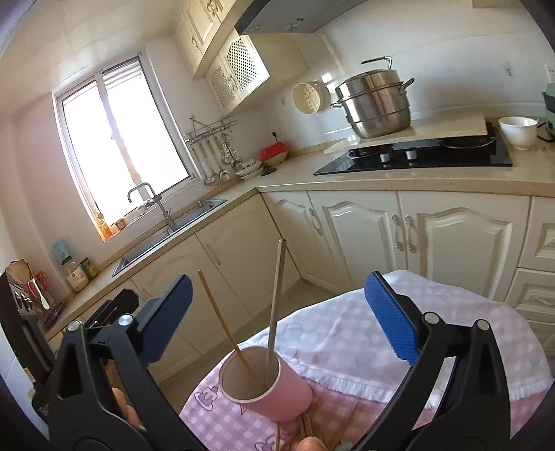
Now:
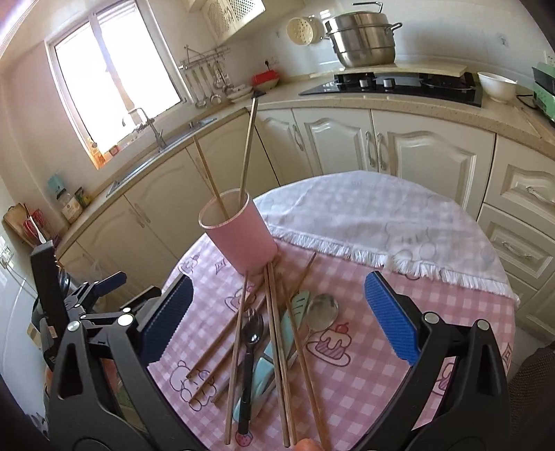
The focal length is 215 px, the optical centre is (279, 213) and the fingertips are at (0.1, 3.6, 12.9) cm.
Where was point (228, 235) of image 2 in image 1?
[261, 404]
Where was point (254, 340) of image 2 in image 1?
out of view
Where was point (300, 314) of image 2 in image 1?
out of view
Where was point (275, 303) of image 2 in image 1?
out of view
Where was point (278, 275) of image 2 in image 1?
[315, 425]
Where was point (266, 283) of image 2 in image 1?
[303, 434]
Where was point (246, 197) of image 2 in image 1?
[277, 364]
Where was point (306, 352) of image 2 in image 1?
out of view
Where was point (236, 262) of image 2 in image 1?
[266, 415]
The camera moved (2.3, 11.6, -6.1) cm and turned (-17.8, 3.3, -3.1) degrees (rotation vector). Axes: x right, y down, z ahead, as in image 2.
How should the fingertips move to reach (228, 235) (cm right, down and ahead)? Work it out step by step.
Same point in image 1: (261, 404)
Lens distortion: too large to triangulate
Depth ≈ 26.9 cm
Right of the camera ≈ -6.6 cm
Down from the camera ≈ 2.7 cm
From the fingertips = (right, down, depth) - fingertips = (-6.6, 2.7, 26.9) - (0.1, 3.6, 12.9) = (-6.7, -0.9, 14.0) cm
Between the fingers? no
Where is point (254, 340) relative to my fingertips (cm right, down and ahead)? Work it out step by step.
Same point in image 1: out of view, so can't triangulate
Depth ≈ 22.8 cm
Right of the camera ≈ -3.1 cm
Down from the camera ≈ 15.5 cm
From the fingertips = (right, down, depth) - fingertips = (-3.1, 15.5, 22.8) - (0.1, 3.6, 12.9) = (-3.2, 11.9, 9.9) cm
Between the fingers? no
